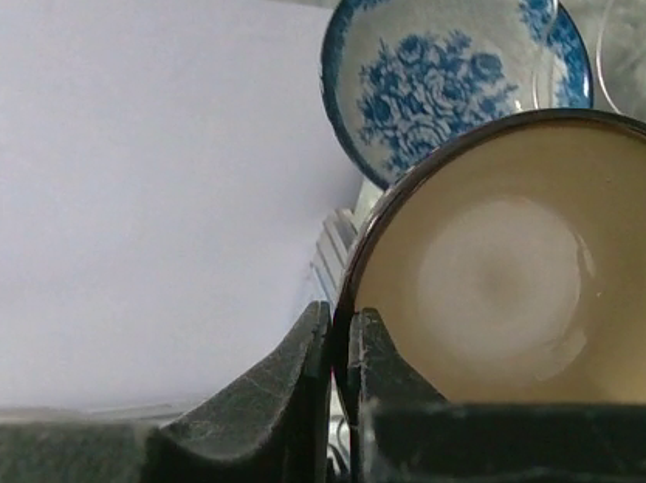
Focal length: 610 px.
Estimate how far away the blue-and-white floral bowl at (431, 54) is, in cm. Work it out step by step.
Actual size ≈ 11.1 cm
Opposite edges: (323, 98), (552, 8)
Size in pixels = sqrt((552 - 323)^2 + (98 - 8)^2) = 246 px
Depth = focal length * actual size / size in pixels = 610 * 11.1 / 246 = 27.5 cm
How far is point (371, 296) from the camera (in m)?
0.153
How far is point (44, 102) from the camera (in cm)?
46.1
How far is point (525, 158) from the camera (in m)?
0.155
